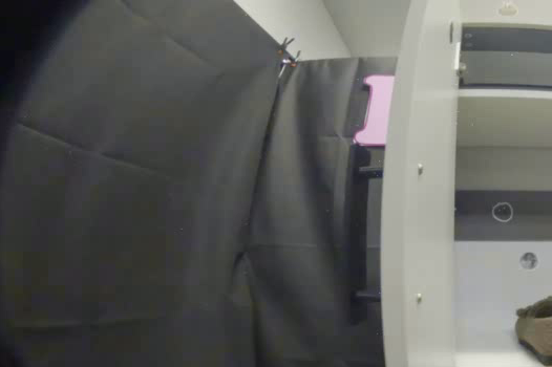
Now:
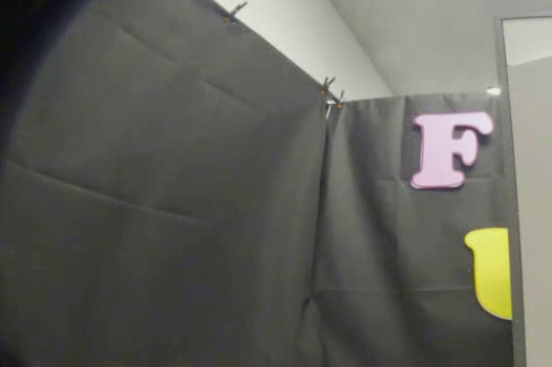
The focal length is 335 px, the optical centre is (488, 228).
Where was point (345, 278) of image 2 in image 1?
[281, 233]
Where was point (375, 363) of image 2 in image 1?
[305, 320]
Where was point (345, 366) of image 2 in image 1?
[274, 322]
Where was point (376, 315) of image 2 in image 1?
[307, 272]
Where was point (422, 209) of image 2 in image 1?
[361, 166]
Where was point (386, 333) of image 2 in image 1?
[316, 291]
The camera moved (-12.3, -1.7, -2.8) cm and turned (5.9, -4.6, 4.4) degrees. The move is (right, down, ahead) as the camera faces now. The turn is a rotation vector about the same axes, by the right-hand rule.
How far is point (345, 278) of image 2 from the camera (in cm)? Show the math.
Same point in image 1: (281, 233)
Lens distortion: too large to triangulate
Depth by eye ~ 101.5 cm
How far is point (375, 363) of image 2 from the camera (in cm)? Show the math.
Same point in image 1: (305, 320)
Lens distortion: too large to triangulate
Depth by eye ~ 98.3 cm
